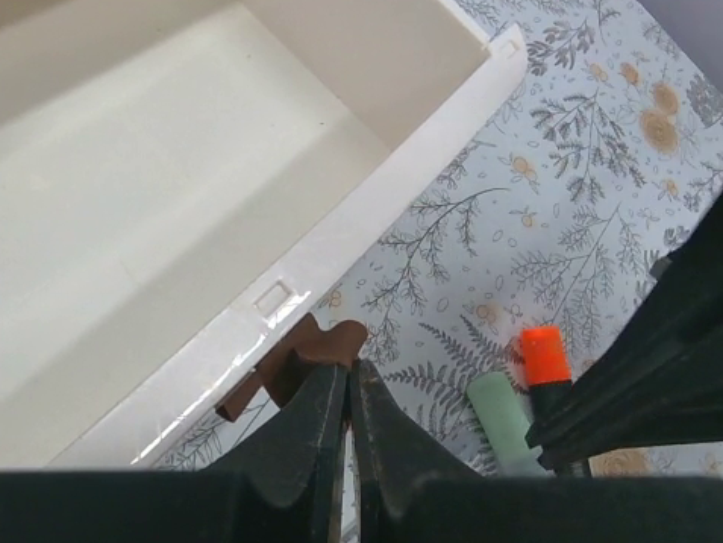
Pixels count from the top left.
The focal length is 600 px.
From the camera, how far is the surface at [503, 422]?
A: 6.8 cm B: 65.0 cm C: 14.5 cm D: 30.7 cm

D

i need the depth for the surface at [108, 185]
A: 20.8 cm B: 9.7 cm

A

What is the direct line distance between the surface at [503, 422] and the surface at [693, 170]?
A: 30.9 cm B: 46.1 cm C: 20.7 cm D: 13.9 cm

A

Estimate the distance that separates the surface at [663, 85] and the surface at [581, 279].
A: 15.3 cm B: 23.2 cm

B

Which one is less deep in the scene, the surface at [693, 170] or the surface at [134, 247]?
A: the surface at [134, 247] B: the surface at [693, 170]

A

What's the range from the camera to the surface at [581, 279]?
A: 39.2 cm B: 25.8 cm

A

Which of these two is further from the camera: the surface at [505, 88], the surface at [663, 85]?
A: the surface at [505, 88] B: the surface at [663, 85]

B

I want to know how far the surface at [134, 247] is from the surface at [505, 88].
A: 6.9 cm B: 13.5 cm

B

